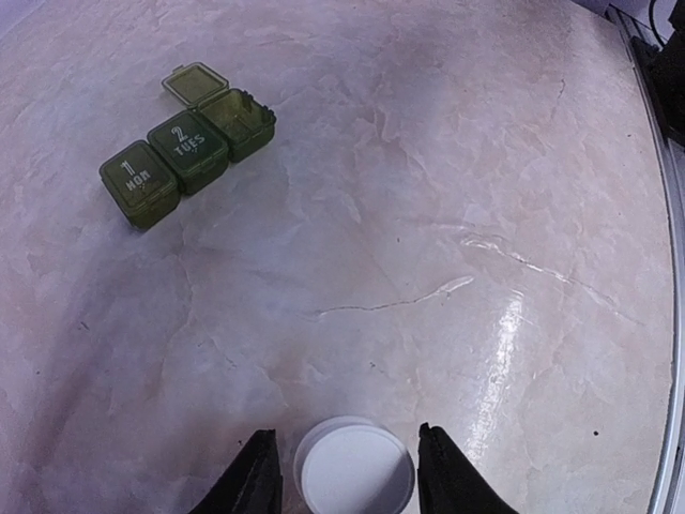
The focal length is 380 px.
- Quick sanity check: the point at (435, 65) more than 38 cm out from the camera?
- no
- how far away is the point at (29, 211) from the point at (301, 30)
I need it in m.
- 0.227 m
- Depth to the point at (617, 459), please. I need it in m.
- 0.132 m
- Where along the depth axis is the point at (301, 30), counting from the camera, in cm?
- 25.1 cm
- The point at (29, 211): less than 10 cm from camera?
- no
